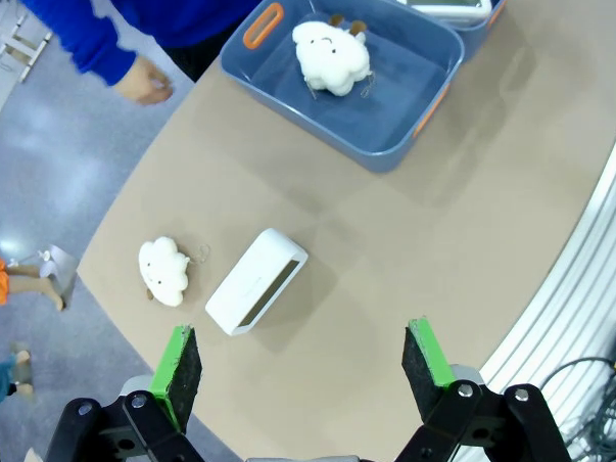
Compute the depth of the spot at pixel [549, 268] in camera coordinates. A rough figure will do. Around 40 cm.
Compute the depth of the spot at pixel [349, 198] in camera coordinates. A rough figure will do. Around 48 cm.
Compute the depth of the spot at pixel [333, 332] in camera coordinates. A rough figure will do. Around 46 cm.
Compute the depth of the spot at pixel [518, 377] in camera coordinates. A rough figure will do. Around 52 cm.
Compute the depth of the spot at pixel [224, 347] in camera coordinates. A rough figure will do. Around 50 cm.
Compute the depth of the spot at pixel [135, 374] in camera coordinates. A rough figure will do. Around 158 cm.
